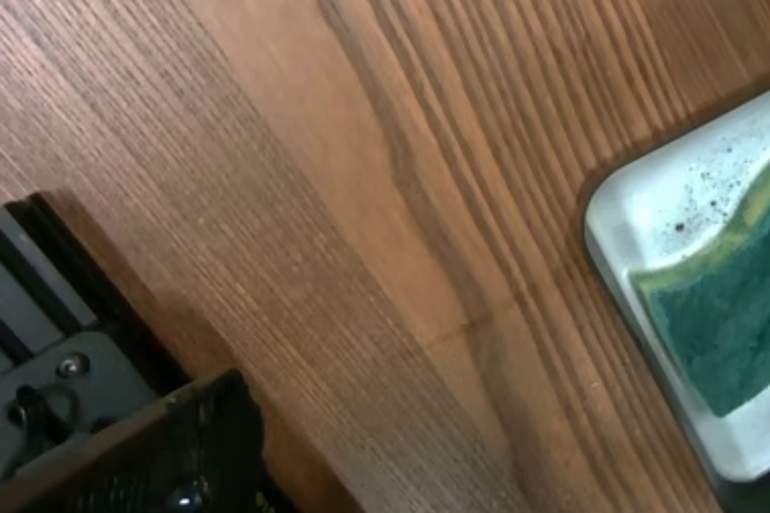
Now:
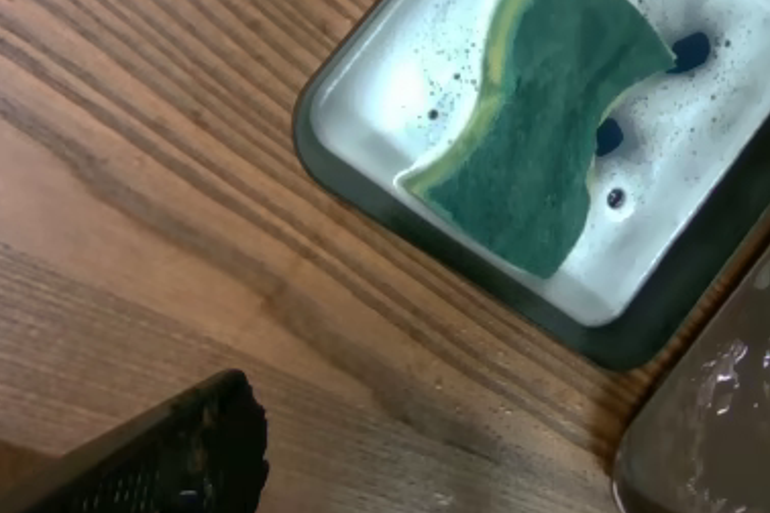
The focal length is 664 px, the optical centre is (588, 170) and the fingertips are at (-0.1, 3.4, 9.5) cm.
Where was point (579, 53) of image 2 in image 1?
out of view
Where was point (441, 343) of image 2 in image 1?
[585, 428]
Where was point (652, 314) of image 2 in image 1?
out of view
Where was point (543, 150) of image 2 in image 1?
out of view
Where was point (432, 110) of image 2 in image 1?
[680, 224]
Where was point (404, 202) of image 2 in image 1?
[624, 293]
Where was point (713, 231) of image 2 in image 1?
out of view
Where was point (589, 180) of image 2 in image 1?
out of view
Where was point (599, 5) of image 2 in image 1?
out of view
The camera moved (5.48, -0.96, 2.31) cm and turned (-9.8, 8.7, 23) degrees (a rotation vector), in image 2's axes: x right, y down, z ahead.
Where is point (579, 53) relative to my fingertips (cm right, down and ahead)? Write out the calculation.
In image 1: out of view, so can't triangulate
Estimated depth ≈ 25.3 cm
Right of the camera = (x - centre x) · depth / focal length = (579 - 588) · 25.3 / 664 = -0.3 cm
Down from the camera = (y - centre y) · depth / focal length = (53 - 170) · 25.3 / 664 = -4.5 cm
From the fingertips = (right, down, depth) - fingertips = (-0.3, -4.5, 25.3) - (-0.1, 3.4, 9.5) = (-0.2, -7.9, 15.8) cm
Between the fingers? no
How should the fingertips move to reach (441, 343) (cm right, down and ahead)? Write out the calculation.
In image 1: (585, 428)
Lens distortion: small
Without the rotation = (585, 428) rotated by (9.8, -8.7, -23) degrees = (563, 309)
Disparity in x = 563 - 441 = 122 px
Pixels from centre = 563 - 588 = -25 px
Depth = (focal length · move right - pixels from centre · move ahead) / disparity = (664 · 5.48 - (-25) · 2.31) / 122 = (3638.72 - (-57.75)) / 122 = 3696.47 / 122 = 30.3 cm
Right of the camera = (x - centre x) · depth / focal length = (441 - 588) · 30.3 / 664 = -6.7 cm
Down from the camera = (y - centre y) · depth / focal length = (343 - 170) · 30.3 / 664 = 7.9 cm
From the fingertips = (right, down, depth) - fingertips = (-6.7, 7.9, 30.3) - (-0.1, 3.4, 9.5) = (-6.6, 4.5, 20.8) cm
Between the fingers? no
